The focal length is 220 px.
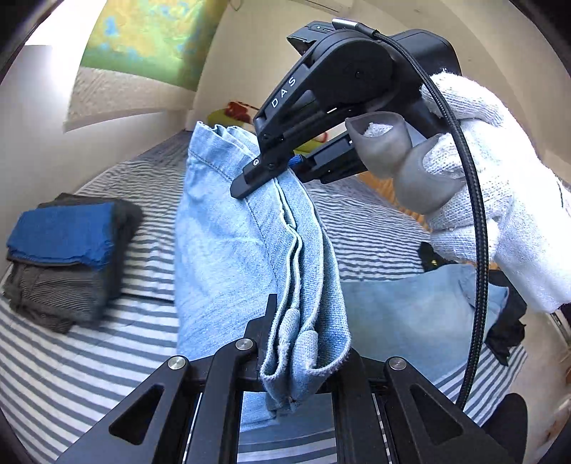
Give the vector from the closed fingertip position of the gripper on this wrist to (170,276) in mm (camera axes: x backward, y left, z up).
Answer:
(-211, 202, -26)

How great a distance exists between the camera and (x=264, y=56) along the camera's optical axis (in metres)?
1.258

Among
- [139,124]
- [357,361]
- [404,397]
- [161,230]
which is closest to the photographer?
[404,397]

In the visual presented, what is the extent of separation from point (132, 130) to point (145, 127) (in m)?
0.169

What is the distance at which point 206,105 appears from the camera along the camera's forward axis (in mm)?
1453

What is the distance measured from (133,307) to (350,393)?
336 millimetres

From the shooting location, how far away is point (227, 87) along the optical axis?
54.43 inches

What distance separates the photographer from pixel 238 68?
128.9 cm

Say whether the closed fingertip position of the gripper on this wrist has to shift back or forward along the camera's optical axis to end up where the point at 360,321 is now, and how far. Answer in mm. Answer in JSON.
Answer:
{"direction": "forward", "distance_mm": 229}

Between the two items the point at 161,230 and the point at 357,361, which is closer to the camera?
the point at 357,361

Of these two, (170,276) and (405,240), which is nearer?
(170,276)

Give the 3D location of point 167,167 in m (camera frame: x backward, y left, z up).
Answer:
(-0.758, 0.481, 0.300)

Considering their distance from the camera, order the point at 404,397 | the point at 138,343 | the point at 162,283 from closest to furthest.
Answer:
the point at 404,397, the point at 138,343, the point at 162,283

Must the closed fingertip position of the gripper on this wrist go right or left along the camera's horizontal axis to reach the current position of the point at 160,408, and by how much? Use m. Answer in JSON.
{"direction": "left", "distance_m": 0.037}

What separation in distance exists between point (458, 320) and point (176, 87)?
168.0cm

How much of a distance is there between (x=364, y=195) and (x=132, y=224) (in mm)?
1134

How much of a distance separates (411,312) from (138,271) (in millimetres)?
542

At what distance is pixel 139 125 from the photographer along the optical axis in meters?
0.810

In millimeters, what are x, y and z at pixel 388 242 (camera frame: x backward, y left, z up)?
(-717, -358, -4)

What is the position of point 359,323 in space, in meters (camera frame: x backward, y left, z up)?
(-0.357, -0.130, -0.145)

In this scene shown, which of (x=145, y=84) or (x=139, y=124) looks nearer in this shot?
(x=145, y=84)

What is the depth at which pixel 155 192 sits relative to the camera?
1.848 feet

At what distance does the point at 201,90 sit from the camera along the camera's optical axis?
1.350 m

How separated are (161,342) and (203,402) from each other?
25.8 centimetres

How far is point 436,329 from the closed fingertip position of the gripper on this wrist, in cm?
43.2

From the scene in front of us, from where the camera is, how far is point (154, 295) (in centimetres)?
30.0

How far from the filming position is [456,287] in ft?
1.474
